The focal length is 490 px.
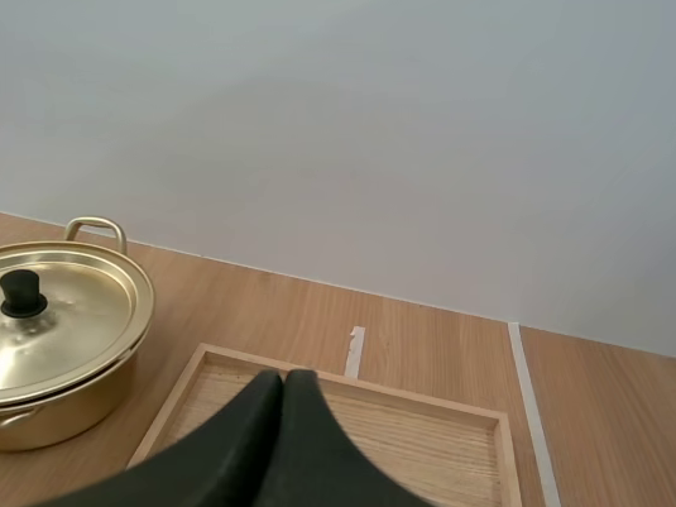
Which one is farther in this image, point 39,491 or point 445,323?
point 445,323

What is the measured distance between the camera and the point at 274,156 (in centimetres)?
47.4

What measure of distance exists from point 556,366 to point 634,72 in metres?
0.276

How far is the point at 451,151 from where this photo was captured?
44.5cm

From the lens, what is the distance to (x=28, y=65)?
0.461 m

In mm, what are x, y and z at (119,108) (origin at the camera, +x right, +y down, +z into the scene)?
(-210, -140, 472)

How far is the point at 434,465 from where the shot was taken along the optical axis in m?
0.362

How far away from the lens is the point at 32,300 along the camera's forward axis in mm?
335

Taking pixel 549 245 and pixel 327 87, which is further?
pixel 549 245

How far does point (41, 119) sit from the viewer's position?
49.1 cm

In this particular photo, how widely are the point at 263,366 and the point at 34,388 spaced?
0.164 meters

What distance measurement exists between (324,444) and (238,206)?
1.483 ft

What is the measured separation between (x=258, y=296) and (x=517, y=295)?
0.893 feet

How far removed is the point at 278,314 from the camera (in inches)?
19.39

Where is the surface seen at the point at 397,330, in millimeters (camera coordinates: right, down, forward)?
(60, 79, 498)

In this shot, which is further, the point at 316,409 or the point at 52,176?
the point at 52,176

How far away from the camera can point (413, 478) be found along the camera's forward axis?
1.152 feet

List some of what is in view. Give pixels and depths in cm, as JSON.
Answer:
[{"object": "wooden tray", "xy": [440, 439], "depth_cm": 38.2}]
